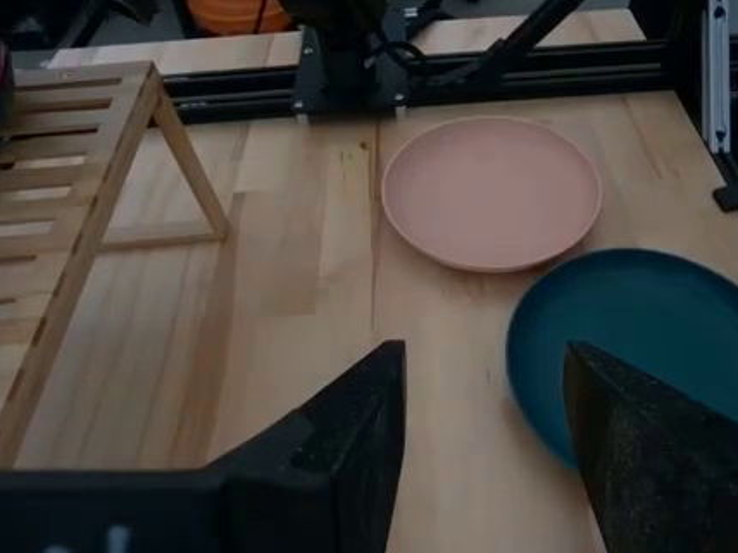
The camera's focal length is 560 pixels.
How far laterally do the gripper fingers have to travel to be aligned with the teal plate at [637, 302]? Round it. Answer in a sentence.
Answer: Centering the tool tip on the teal plate at [637, 302] calls for a sideways translation of 6 inches to the right.
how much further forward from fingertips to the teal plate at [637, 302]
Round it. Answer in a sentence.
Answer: The remaining forward travel before the fingers are even with the teal plate at [637, 302] is 12 inches.
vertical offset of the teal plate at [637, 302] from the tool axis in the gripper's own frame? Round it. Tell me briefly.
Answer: It's 5 inches down in the gripper's frame.
